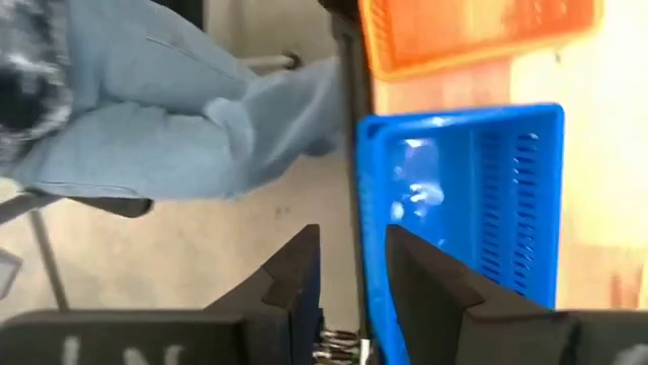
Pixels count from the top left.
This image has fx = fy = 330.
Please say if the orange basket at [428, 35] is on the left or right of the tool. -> right
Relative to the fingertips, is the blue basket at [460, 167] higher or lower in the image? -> higher
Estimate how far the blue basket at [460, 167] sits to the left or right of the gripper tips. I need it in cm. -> 9.2 cm right
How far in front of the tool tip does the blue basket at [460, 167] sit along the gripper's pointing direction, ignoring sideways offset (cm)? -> 13.8 cm
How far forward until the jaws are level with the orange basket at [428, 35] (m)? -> 0.158 m
